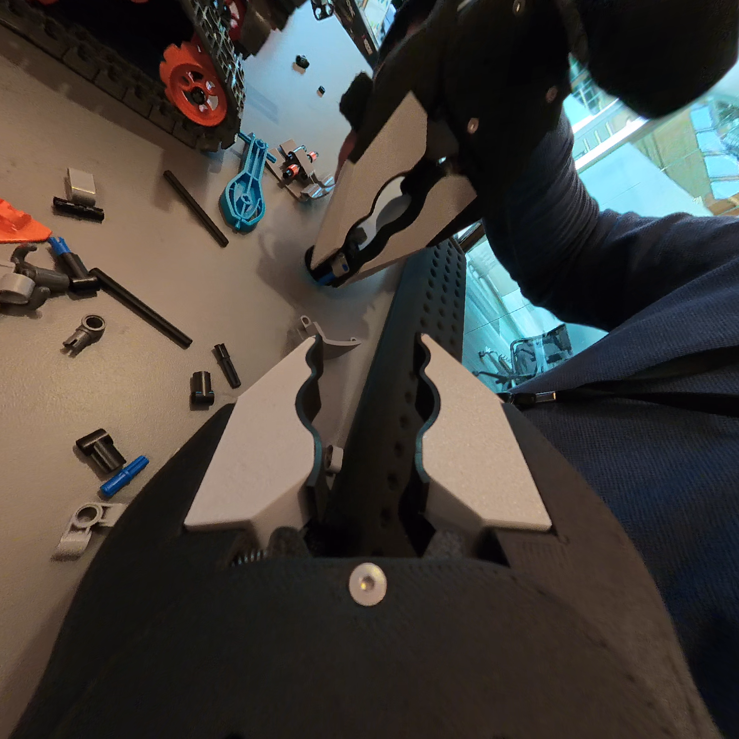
camera to the spot at pixel (405, 517) distance pls
[centimetres] A rough figure will do. Return JSON. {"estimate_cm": 18}
camera to the spot at pixel (65, 522) distance pls
[centimetres] A rough figure will do. Return JSON. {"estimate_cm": 10}
camera to the spot at pixel (477, 358) distance pls
[centimetres] A rough figure will do. Return JSON. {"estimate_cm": 313}
